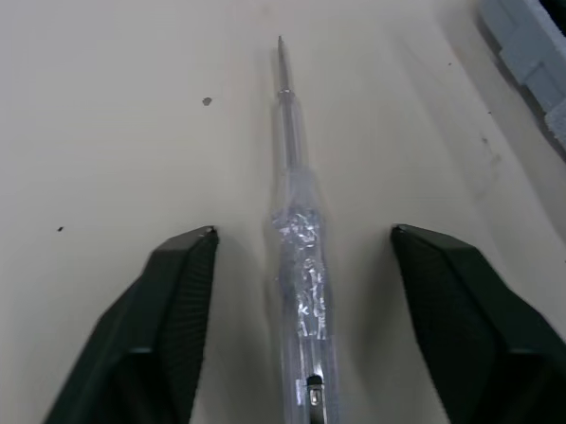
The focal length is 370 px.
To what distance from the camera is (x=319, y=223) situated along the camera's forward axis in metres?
0.105

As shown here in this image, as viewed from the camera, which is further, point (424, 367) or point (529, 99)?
point (529, 99)

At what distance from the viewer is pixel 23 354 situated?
9.5 cm

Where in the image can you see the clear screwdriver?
(298,264)

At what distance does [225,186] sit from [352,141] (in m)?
0.041

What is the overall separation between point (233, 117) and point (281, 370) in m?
0.076

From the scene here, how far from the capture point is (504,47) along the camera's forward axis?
118 millimetres

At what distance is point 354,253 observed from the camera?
10.3 centimetres

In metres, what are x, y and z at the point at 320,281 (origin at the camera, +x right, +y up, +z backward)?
(0.010, -0.019, -0.100)

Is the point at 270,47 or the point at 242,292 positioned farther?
the point at 270,47

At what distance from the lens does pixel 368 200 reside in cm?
10.8

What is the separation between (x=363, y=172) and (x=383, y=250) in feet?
0.079

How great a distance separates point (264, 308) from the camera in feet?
0.322

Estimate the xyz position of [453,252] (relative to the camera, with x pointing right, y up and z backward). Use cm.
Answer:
(3.6, -0.8, -7.8)

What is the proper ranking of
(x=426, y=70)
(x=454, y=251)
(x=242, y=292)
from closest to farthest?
(x=454, y=251) → (x=242, y=292) → (x=426, y=70)

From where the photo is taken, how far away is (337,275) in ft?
0.330

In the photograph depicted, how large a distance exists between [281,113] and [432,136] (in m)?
0.048

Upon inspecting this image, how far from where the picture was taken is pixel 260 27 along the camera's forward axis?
0.130 meters
